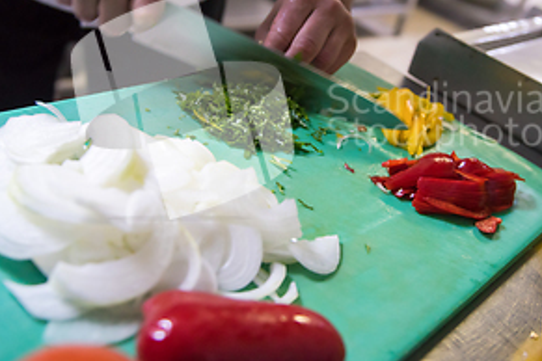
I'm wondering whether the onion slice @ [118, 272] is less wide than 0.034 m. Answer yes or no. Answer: Yes
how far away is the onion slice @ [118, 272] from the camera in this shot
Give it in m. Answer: 0.305
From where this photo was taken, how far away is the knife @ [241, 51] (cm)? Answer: 48.6
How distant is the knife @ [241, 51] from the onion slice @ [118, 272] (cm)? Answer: 21.9
